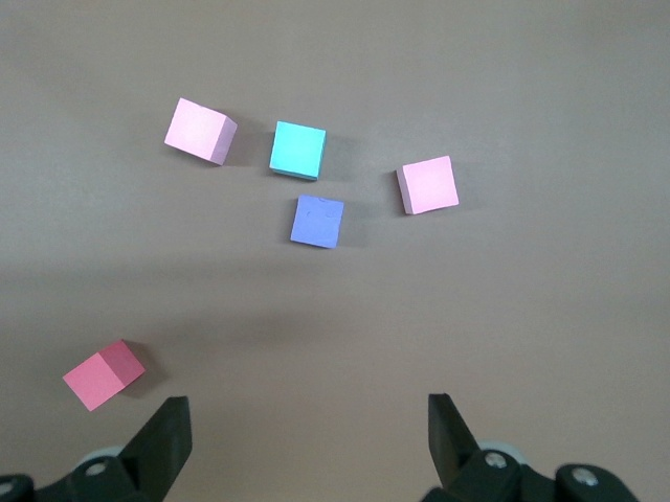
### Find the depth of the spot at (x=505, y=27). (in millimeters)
545

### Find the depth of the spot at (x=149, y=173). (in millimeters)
563

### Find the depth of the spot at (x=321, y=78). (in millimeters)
552

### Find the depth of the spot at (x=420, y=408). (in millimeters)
593

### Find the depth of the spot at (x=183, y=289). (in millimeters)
577

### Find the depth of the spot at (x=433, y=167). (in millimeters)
503

